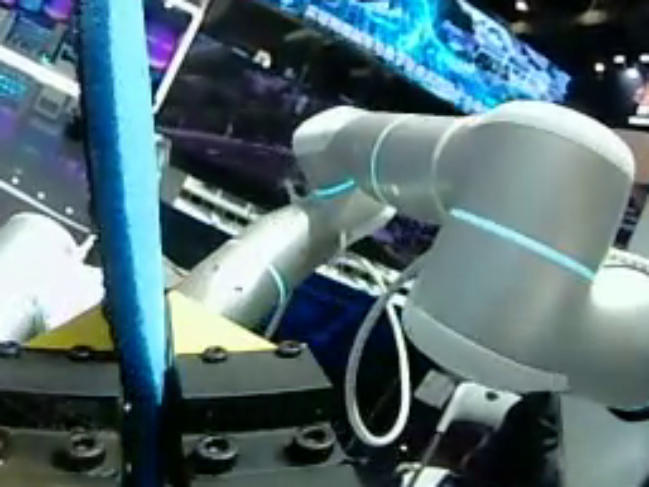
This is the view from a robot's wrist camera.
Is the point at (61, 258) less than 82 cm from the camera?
Yes.
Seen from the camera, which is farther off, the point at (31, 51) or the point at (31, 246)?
point at (31, 51)
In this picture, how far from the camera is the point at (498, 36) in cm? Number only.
242.7
